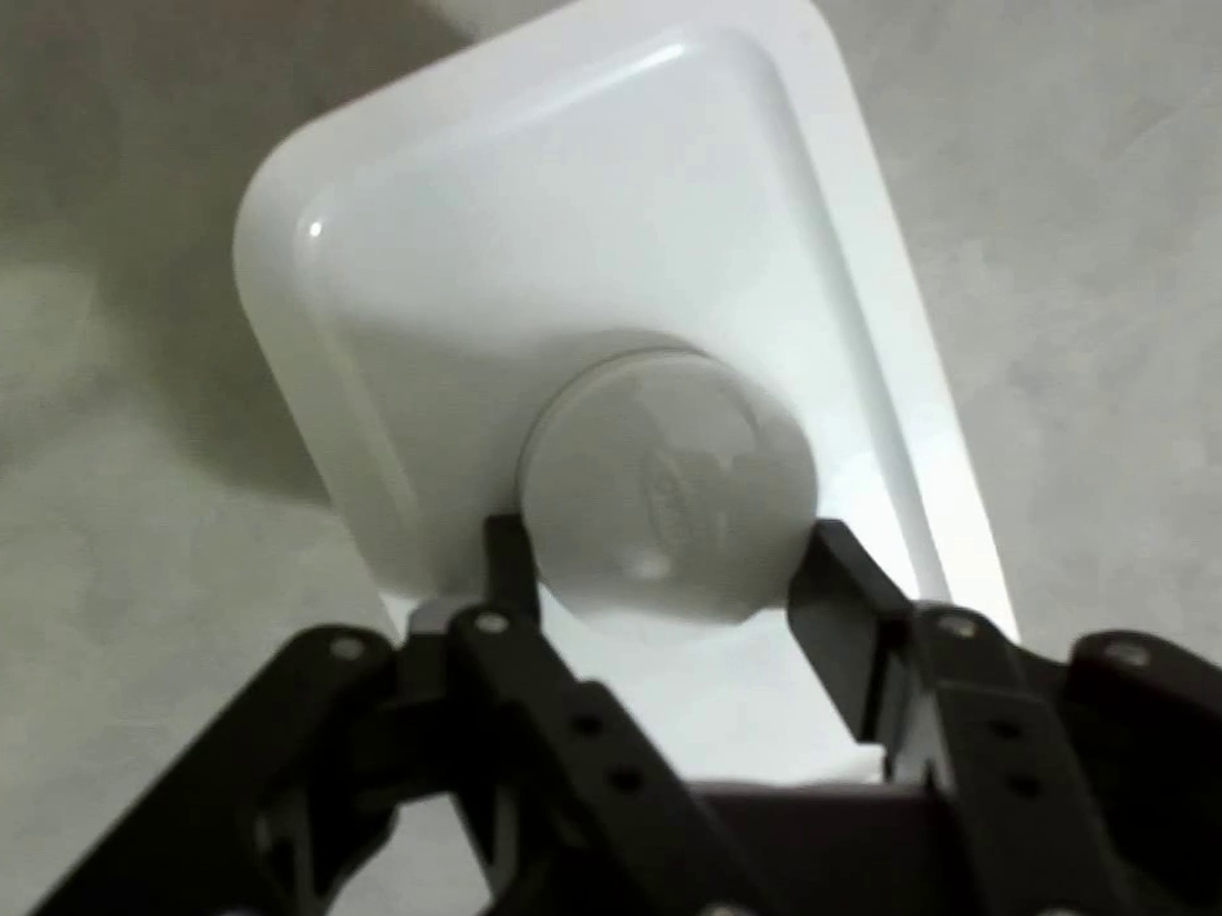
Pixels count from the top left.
26 mm wide hole, the small round white plastic button pass or not
Answer yes or no. No
What depth does the camera see the flat white plastic lid at? Give it in millimetres. About 153 mm
